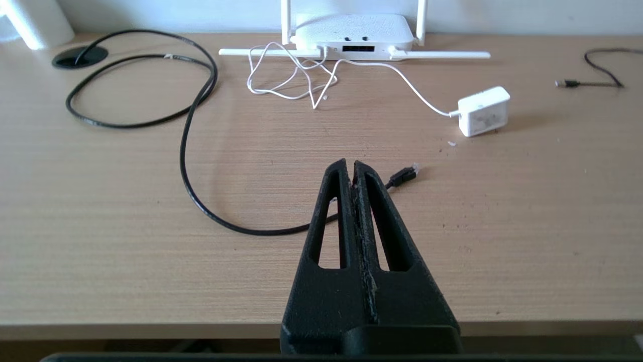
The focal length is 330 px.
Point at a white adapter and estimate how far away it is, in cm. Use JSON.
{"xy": [484, 111], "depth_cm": 41.2}
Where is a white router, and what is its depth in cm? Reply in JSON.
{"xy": [353, 35], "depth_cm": 57.6}
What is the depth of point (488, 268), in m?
0.31
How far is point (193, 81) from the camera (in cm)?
53.8
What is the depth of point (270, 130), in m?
0.45
